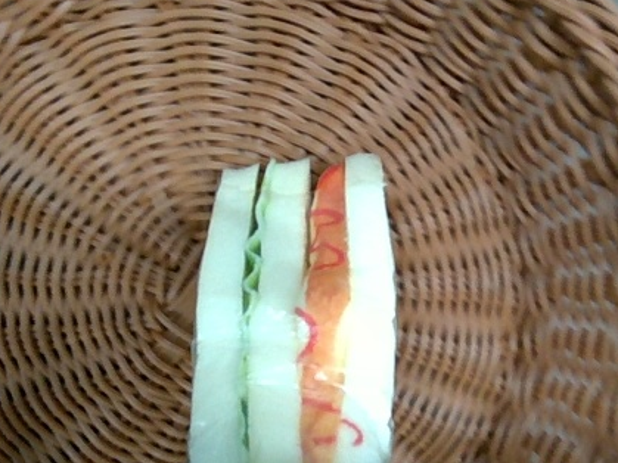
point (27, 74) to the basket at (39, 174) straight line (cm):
3
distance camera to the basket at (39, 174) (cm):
20
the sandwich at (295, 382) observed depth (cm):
13
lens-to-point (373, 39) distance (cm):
20
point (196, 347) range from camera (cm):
14
